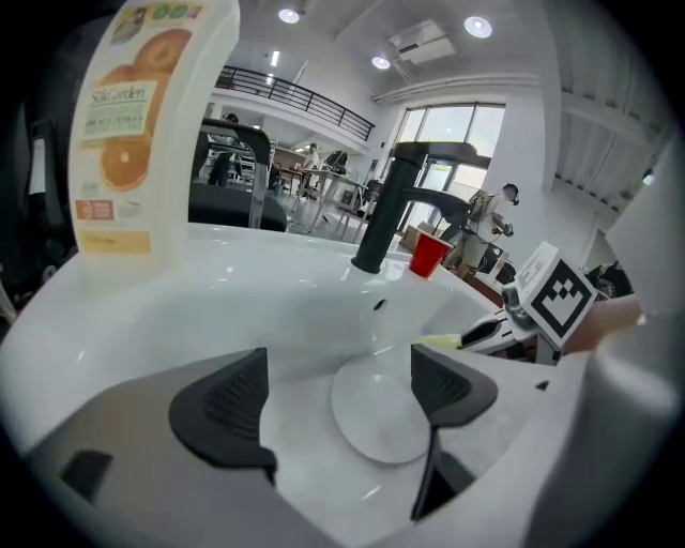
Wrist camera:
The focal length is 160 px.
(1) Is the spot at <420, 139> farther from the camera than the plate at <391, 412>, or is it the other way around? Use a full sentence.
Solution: Between the plate at <391, 412> and the spot at <420, 139>, the one that lies farther from the camera is the spot at <420, 139>.
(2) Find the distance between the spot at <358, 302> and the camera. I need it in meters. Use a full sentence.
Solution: From the viewpoint of this photo, the spot at <358, 302> is 0.189 meters away.
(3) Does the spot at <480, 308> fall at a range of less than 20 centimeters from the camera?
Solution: Nope.
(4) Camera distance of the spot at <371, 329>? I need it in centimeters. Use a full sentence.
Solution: The spot at <371, 329> sits 21.9 centimeters from the camera.
